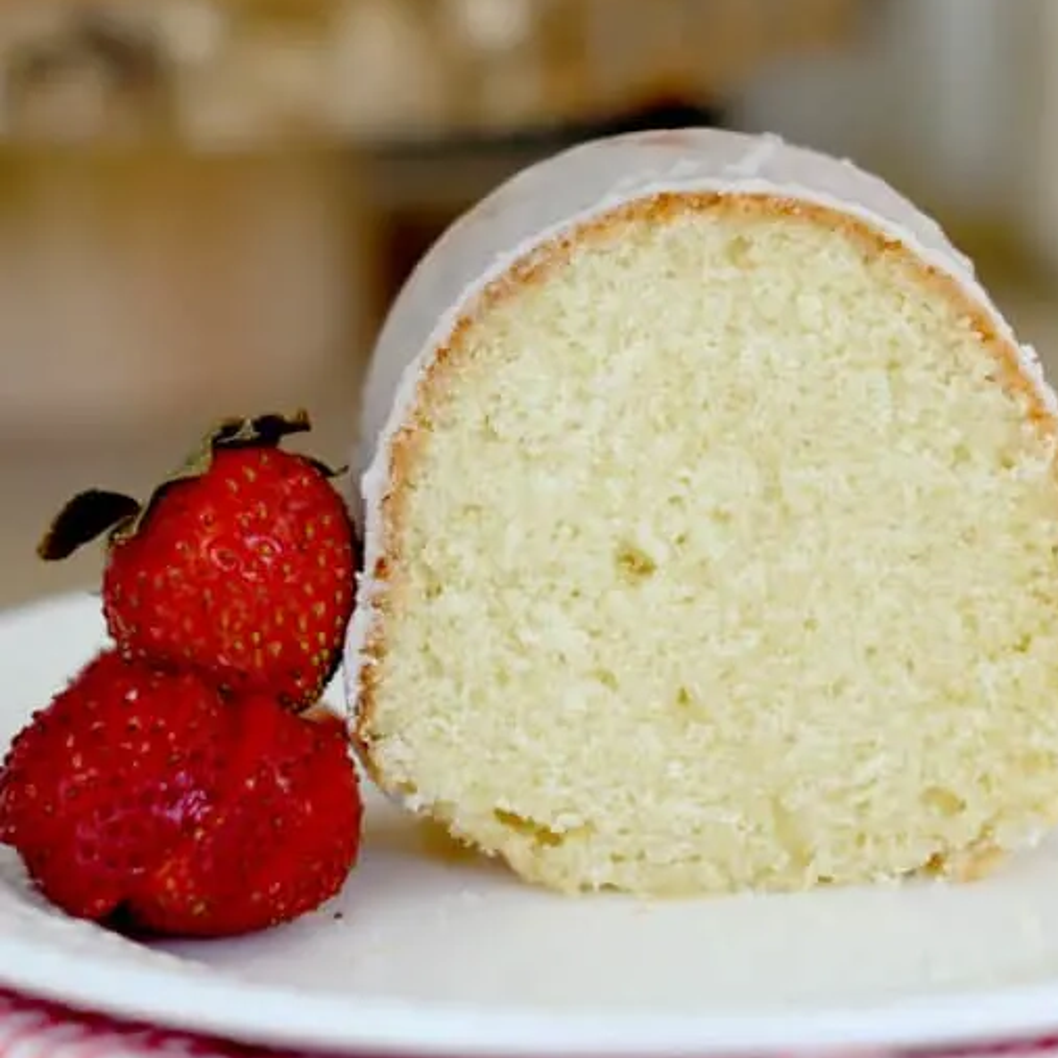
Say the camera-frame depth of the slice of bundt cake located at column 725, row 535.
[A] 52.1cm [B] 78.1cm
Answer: A
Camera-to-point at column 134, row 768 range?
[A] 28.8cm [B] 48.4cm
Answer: B
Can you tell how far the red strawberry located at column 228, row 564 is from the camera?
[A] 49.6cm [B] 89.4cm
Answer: A
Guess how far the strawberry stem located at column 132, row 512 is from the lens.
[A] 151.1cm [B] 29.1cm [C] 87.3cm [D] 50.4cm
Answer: D
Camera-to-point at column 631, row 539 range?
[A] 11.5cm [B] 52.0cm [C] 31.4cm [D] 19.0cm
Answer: B
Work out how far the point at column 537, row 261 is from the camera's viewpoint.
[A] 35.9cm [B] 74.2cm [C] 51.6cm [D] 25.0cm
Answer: C
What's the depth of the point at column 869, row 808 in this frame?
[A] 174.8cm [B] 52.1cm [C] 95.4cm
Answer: B
